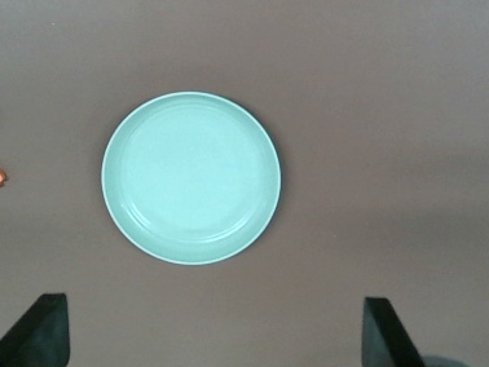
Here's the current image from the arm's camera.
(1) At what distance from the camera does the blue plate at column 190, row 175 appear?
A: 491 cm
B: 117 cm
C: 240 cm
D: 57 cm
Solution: D
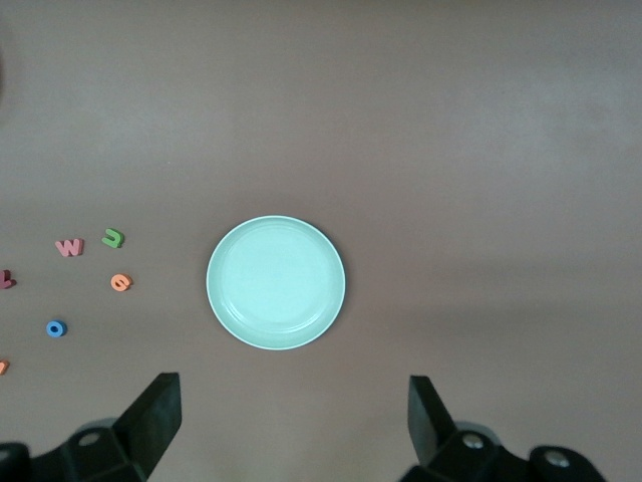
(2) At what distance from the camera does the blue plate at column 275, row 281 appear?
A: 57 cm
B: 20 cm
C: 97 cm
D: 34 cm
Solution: A
